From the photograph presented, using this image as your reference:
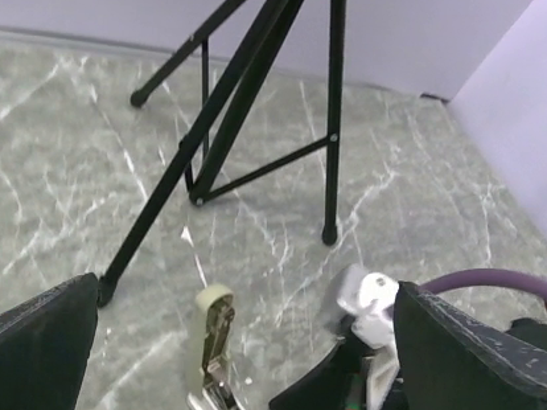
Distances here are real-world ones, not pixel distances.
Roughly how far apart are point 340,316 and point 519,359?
0.189m

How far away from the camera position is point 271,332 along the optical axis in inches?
19.41

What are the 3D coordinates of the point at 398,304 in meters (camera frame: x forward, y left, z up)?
(0.143, -0.035, -0.028)

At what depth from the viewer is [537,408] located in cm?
6.9

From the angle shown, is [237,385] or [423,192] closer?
[237,385]

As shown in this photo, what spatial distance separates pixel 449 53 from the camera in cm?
93.5

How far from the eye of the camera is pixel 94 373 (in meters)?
0.399

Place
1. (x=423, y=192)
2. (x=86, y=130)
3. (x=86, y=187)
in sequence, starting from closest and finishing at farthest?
1. (x=86, y=187)
2. (x=86, y=130)
3. (x=423, y=192)

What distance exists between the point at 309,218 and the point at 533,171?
486 millimetres

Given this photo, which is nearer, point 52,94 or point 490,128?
point 52,94

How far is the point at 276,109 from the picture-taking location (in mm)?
750

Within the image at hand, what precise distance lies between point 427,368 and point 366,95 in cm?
81.6

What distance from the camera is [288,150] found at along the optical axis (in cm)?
69.7

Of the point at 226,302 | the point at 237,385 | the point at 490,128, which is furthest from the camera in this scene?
the point at 490,128

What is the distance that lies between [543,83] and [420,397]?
89.5 centimetres

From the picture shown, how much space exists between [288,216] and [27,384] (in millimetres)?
513

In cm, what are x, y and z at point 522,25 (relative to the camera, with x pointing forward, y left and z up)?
(90.6, -42.9, 30.8)

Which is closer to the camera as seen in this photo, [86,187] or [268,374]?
[268,374]

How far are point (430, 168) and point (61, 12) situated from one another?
567mm

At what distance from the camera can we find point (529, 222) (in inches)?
33.05

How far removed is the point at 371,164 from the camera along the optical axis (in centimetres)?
75.8

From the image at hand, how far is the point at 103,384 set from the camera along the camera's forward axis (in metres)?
0.396

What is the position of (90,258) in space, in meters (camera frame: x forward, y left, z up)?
(0.465, 0.166, -0.049)
